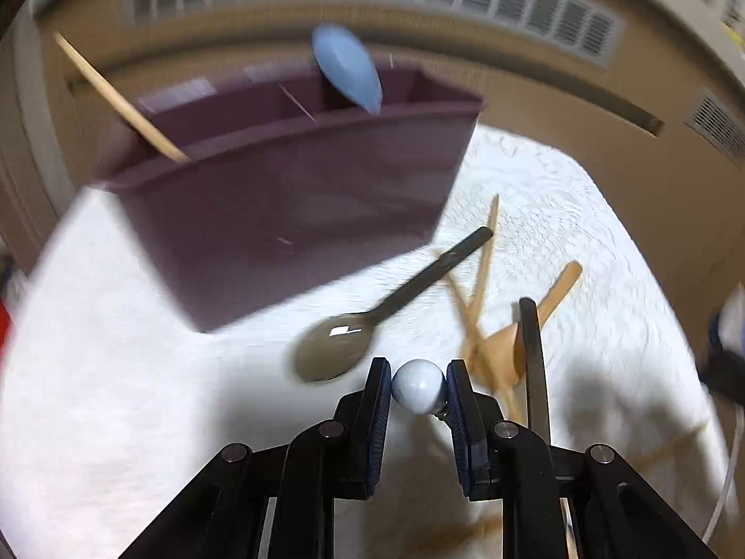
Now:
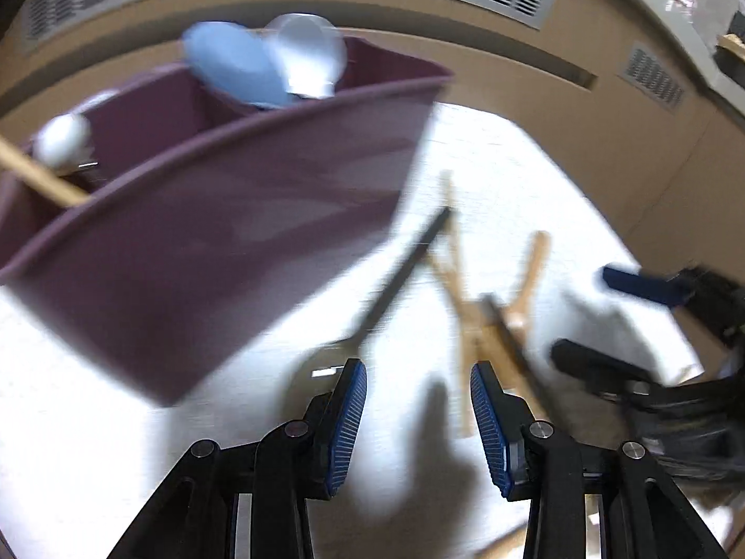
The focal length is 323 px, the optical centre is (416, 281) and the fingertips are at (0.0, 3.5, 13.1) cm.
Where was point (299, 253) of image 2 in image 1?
[342, 239]
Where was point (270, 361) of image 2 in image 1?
[297, 318]
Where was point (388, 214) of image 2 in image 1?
[428, 222]
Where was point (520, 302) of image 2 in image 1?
[539, 323]
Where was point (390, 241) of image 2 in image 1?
[424, 246]
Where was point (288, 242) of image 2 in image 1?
[333, 224]
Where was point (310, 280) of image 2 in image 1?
[346, 263]
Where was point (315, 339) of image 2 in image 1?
[340, 310]
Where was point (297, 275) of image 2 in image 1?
[336, 256]
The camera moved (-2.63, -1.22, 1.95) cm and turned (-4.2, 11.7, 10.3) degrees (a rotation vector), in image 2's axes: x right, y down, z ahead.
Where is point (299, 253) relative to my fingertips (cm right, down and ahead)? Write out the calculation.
Match in image 1: (342, 239)
Lens distortion: small
With the camera's turn undone = (342, 239) rotated by (4.2, -11.7, -10.3) degrees = (258, 232)
Parallax in x = 258 - 299 = -41 px
Pixels from centre = 258 - 416 = -158 px
Depth = (focal length * move right - pixels from centre * move ahead) / parallax = (323 * (-2.63) - (-158) * 1.95) / (-41) = (-849.49 - (-308.1)) / (-41) = -541.39 / (-41) = 13.2 cm
Right of the camera: about -5.0 cm
Down from the camera: about -1.2 cm
From the fingertips = (right, down, depth) - fingertips = (-5.0, -1.2, 13.2) - (0.0, 3.5, 13.1) = (-5.0, -4.7, 0.1) cm
Would the fingertips close on that exact spot? no
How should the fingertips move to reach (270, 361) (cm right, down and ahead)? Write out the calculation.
Match in image 1: (297, 318)
Lens distortion: too large to triangulate
Depth: about 13.5 cm
Right of the camera: about -6.7 cm
Down from the camera: about 3.7 cm
From the fingertips = (right, down, depth) - fingertips = (-6.7, 3.7, 13.5) - (0.0, 3.5, 13.1) = (-6.7, 0.2, 0.4) cm
Would the fingertips close on that exact spot? no
